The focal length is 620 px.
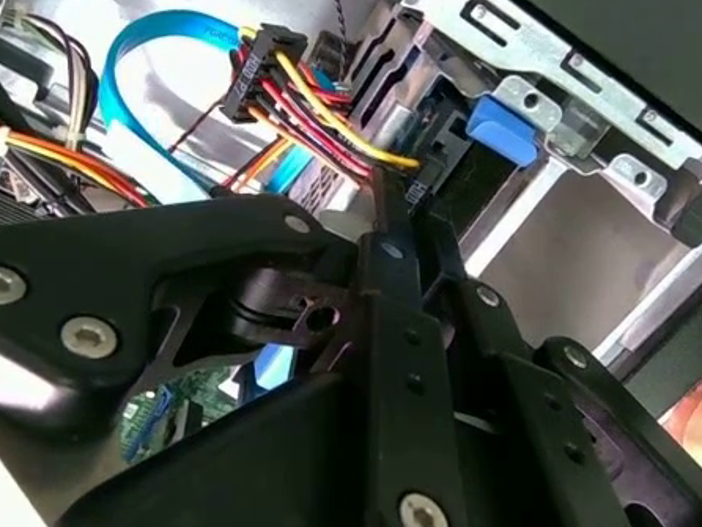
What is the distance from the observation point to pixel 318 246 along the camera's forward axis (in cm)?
11.6

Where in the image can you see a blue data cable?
[180, 24]

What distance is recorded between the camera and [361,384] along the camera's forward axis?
8.3 centimetres

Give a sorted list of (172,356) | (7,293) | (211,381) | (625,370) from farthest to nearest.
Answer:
(211,381), (625,370), (172,356), (7,293)

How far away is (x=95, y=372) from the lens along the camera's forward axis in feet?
0.223

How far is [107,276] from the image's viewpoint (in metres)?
0.081

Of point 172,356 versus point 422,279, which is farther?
point 422,279

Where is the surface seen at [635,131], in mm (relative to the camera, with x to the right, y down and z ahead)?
(63, -29, 137)

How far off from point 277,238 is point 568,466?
5.9cm

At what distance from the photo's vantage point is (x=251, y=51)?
0.140 meters

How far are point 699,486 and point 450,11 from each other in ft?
0.311

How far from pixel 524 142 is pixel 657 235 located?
7.0cm

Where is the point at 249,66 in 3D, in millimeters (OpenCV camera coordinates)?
(-23, -45, 141)

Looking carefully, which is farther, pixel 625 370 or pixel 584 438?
pixel 625 370

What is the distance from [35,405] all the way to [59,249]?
2.2cm

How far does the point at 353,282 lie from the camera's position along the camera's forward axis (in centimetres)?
11.1

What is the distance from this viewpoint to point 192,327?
10.6 cm

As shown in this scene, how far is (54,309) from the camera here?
0.072 metres
